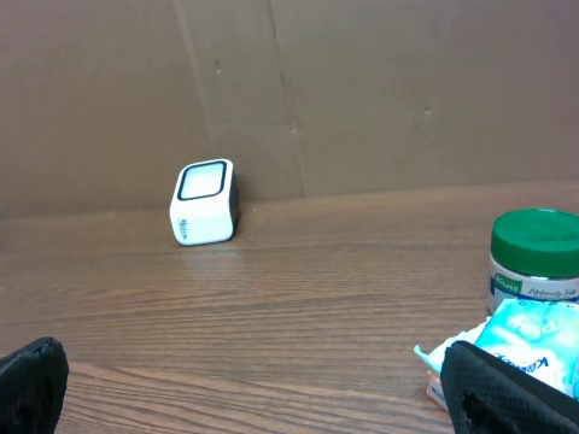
Prompt: Estimate the distance from the camera to the teal packet located at 537,344.
Response: 22.2 centimetres

Prompt: How distant is the green-lidded jar located at 543,256 from the spot at 121,269?
Response: 48.9 centimetres

Prompt: Tell me which of the spot at 56,330 and the green-lidded jar located at 543,256 is more distant from the lens.
Response: the spot at 56,330

Prompt: What's the z-distance of the spot at 474,299 from the camera?
Response: 36.9 centimetres

Prompt: What is the true 3D distance from the spot at 56,330 to the teal packet located at 537,344?
Response: 46.0 centimetres

Prompt: Nearer to camera: the spot at 264,127, or the spot at 455,315?
Response: the spot at 455,315

Prompt: How far is the spot at 36,31 from where the picture was taken?
Response: 63.3 centimetres

Prompt: By what amount is the spot at 121,269 deeper than the spot at 159,387?
Response: 20.5 centimetres

